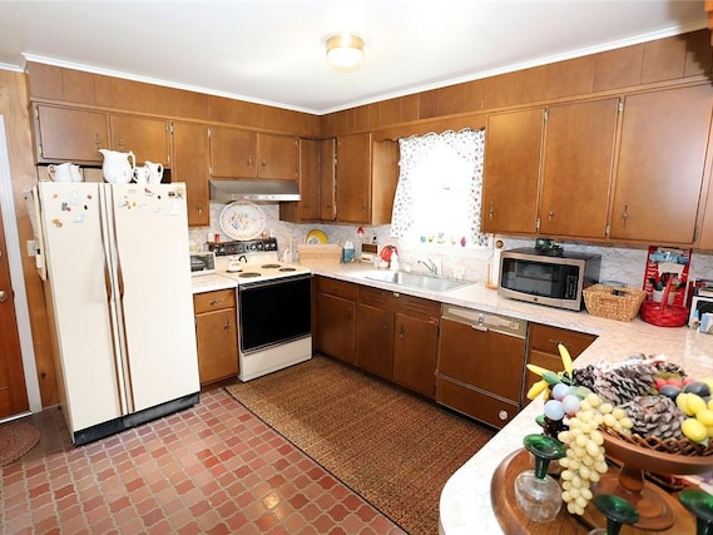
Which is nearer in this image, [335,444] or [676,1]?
[676,1]

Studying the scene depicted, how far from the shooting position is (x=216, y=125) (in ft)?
10.9

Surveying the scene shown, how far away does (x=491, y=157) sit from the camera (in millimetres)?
2822

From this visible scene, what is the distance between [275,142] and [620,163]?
276 centimetres

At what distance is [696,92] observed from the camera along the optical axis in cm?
208

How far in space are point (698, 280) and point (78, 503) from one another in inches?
142

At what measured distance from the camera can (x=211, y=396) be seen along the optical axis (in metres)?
3.17

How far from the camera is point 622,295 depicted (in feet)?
7.79

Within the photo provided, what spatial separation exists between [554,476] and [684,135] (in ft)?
6.74

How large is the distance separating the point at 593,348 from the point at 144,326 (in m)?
2.70

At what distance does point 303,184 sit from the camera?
3990mm

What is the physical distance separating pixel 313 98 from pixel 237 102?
0.68m

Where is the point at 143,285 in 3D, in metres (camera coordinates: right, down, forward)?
(-1.46, 0.12, 2.63)

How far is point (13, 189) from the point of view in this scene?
2644 mm

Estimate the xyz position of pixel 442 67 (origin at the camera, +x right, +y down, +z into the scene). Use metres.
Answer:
(0.58, -1.36, 2.69)

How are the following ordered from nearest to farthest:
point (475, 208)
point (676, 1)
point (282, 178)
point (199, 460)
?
point (676, 1)
point (199, 460)
point (475, 208)
point (282, 178)

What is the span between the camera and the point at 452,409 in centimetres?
291

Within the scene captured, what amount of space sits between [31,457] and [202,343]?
4.00 ft

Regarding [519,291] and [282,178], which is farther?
[282,178]

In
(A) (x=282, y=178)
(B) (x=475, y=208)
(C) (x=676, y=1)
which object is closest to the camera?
(C) (x=676, y=1)

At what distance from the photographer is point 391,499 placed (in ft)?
6.99

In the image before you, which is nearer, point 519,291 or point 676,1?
point 676,1

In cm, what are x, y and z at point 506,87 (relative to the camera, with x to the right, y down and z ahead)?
(101, -122, 270)
